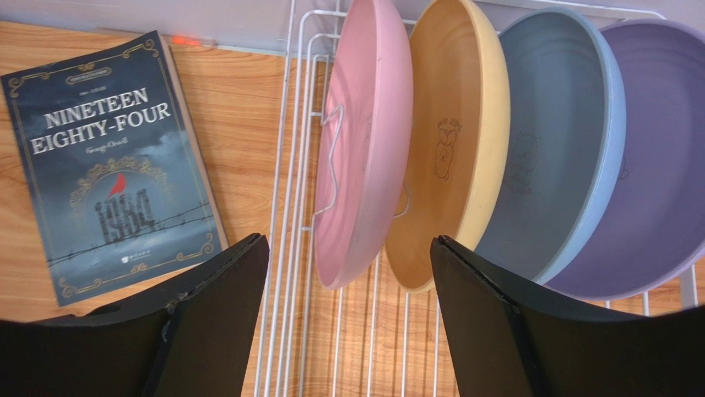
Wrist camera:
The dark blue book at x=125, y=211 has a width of 15cm.
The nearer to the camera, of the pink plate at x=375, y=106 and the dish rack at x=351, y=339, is the pink plate.
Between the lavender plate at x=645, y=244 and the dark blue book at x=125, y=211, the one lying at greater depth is the dark blue book.
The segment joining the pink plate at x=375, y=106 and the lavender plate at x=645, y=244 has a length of 19cm.
